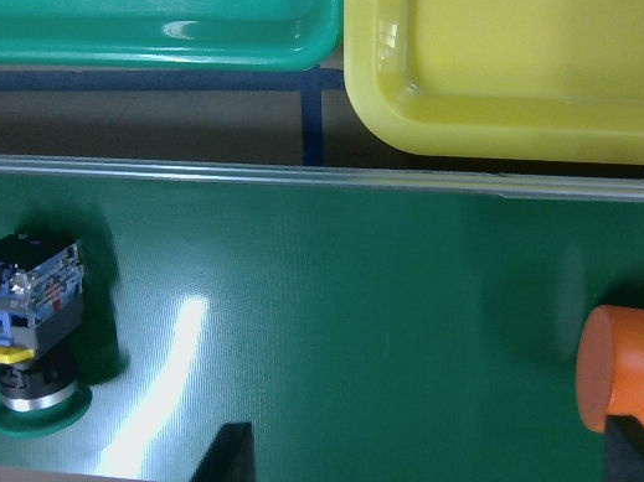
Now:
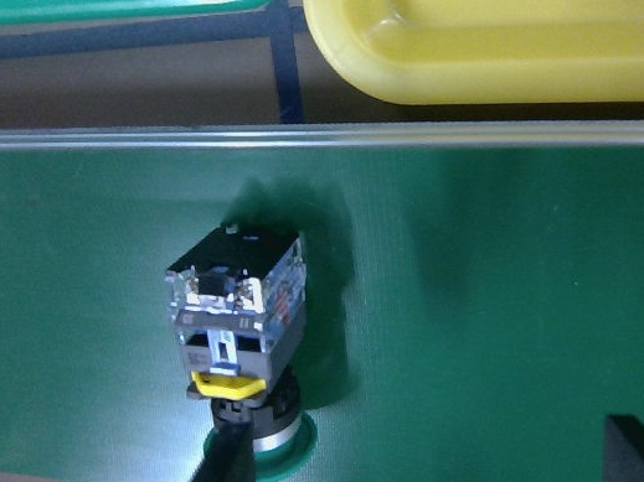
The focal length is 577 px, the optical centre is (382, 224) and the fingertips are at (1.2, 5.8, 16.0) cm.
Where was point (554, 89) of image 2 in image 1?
[533, 150]
